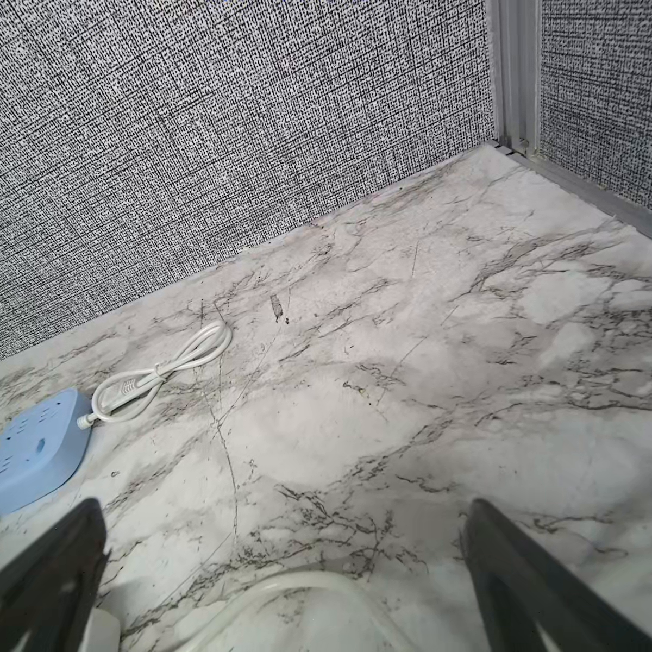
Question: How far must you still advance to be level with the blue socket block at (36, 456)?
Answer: Estimated 17.6 centimeters.

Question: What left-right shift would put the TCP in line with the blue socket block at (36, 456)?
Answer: It's 23.0 centimeters left.

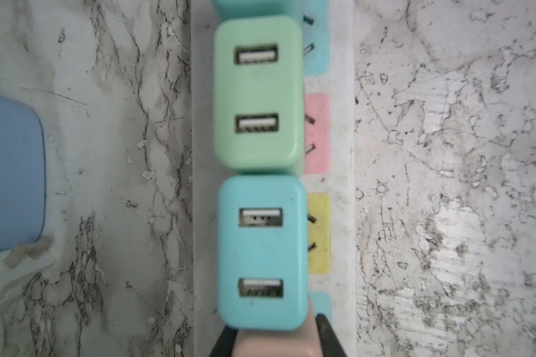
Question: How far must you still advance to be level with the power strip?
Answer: Estimated 2.6 centimeters.

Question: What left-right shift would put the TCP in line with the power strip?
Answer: It's 2.2 centimeters right.

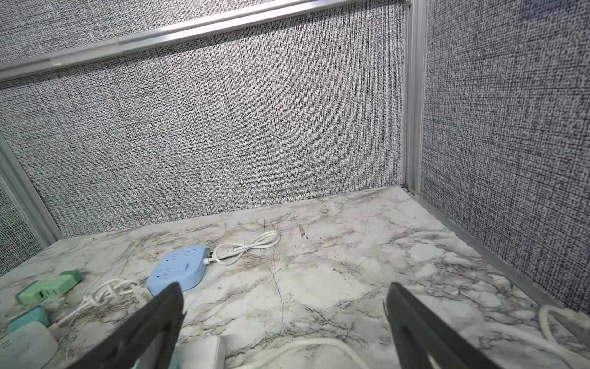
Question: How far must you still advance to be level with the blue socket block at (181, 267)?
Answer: Estimated 22.7 centimeters.

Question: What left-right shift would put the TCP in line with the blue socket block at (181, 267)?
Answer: It's 21.1 centimeters left.

